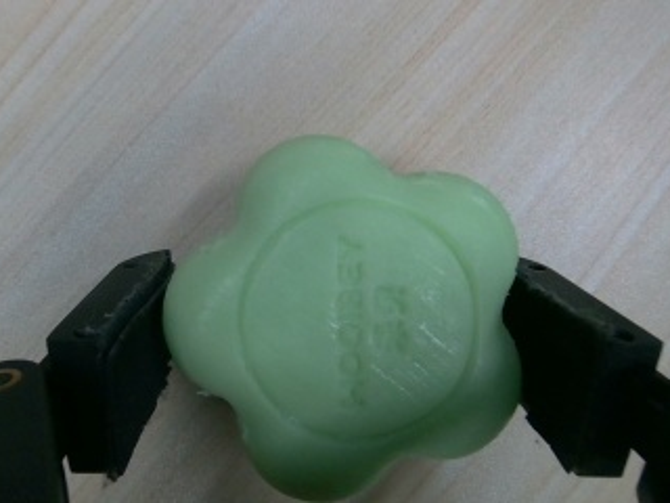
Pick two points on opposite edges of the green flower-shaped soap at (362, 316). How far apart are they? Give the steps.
Real size: about 4.9 cm
Opposite edges: (166, 320), (499, 314)
Size in the image = sqrt((499 - 166)^2 + (320 - 314)^2) = 333 px
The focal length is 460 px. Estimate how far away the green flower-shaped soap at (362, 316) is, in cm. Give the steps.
Distance from the camera = focal length * real size / size in the image = 460 * 4.9 / 333 = 6.8 cm
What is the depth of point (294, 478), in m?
0.066
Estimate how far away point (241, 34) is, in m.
0.111
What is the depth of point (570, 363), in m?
0.070
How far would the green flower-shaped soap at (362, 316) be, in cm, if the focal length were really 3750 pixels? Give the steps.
Distance from the camera = focal length * real size / size in the image = 3750 * 4.9 / 333 = 55.2 cm
